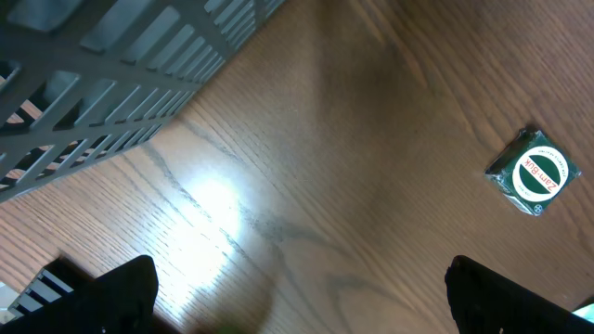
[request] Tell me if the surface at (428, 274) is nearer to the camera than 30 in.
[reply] Yes.
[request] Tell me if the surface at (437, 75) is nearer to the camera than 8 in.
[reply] No.
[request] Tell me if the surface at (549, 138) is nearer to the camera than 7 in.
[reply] No.
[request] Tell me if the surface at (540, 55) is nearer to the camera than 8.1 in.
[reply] No.
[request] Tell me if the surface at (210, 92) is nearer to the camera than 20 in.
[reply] Yes.
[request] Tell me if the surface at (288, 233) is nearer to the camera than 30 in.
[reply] Yes.
